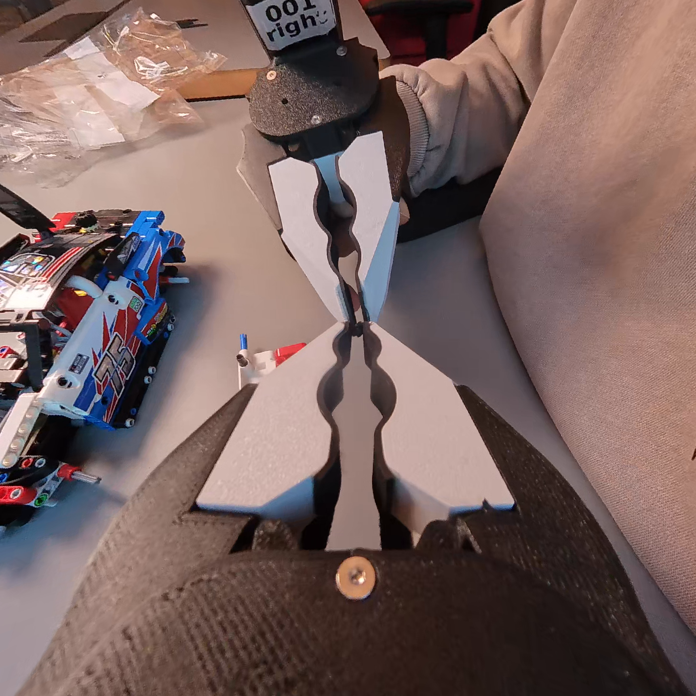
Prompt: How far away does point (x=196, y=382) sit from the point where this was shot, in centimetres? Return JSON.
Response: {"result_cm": 23.6}

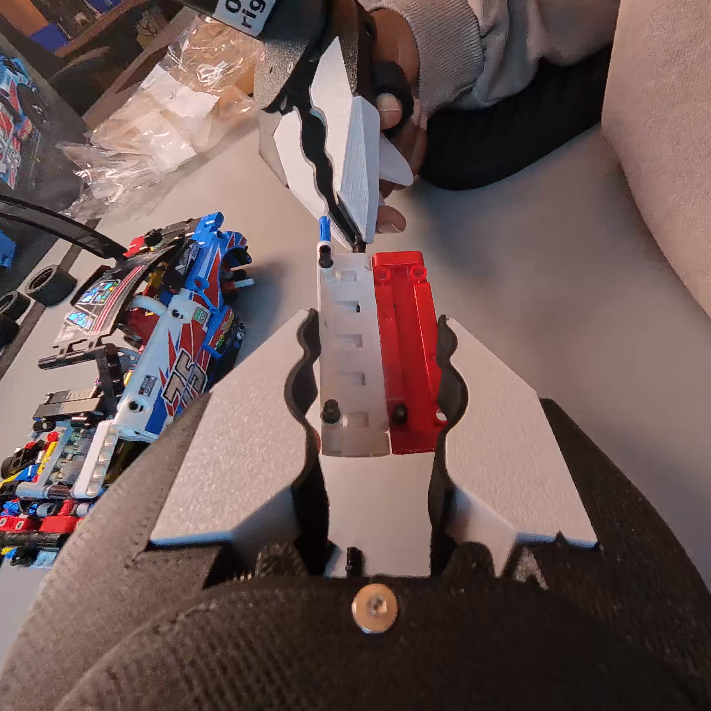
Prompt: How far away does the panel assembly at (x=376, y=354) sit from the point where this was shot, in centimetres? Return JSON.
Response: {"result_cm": 14.5}

